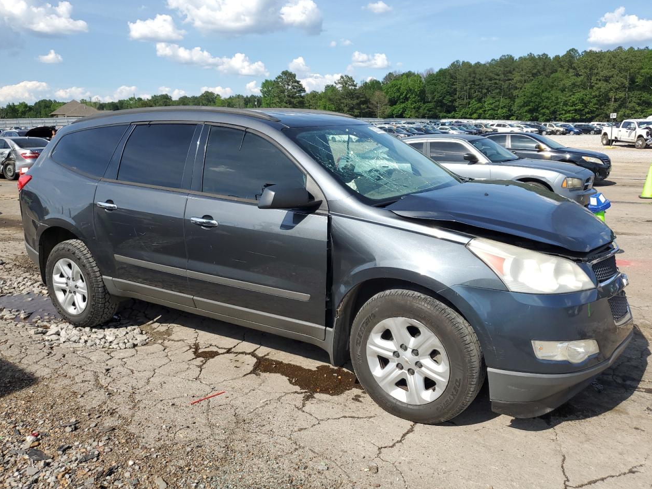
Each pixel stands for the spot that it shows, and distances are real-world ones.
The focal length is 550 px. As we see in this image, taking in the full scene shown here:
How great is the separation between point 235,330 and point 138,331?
0.86 meters

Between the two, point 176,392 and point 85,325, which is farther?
point 85,325

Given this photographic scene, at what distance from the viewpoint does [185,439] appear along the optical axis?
3103mm

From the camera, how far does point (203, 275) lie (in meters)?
3.97

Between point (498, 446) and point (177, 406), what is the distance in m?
1.96

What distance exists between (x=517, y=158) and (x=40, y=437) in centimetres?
1042

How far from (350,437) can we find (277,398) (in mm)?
664

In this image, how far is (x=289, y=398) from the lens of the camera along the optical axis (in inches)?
142

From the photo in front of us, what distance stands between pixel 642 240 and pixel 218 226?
22.8 ft

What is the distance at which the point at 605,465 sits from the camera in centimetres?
283

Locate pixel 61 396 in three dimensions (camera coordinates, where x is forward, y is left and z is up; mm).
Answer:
(3631, 1743, -998)

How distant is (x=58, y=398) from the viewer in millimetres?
3602

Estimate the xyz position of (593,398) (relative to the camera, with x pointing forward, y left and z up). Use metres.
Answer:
(3.52, -1.71, -0.99)

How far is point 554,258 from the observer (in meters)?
2.94

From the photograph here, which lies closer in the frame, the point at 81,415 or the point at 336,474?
the point at 336,474

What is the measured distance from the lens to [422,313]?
10.00 feet

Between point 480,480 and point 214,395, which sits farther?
point 214,395

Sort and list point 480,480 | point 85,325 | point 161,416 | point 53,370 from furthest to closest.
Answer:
point 85,325, point 53,370, point 161,416, point 480,480

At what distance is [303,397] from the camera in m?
3.63

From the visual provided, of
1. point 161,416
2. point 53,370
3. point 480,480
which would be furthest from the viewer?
point 53,370

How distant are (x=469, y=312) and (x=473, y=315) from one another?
0.08 ft

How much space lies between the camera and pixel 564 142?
44280 mm

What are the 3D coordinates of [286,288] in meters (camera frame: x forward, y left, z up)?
(3.60, 0.26, -0.29)
